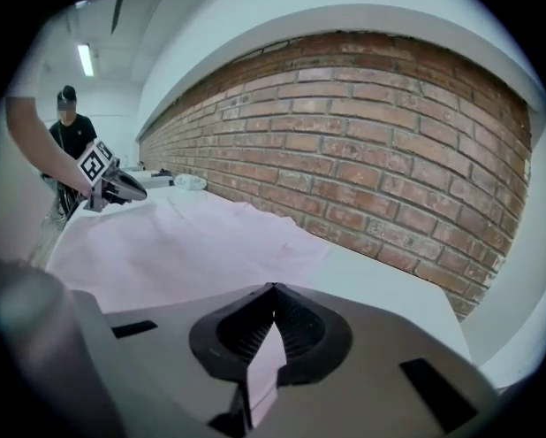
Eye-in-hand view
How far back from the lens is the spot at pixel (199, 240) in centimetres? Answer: Approximately 24.2 centimetres.
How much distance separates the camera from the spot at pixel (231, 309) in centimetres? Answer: Approximately 7.0 centimetres.
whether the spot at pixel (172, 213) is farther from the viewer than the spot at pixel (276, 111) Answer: No.
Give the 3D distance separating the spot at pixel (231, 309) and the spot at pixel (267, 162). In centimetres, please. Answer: Approximately 45.2 centimetres.
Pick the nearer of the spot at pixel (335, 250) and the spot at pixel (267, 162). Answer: The spot at pixel (335, 250).
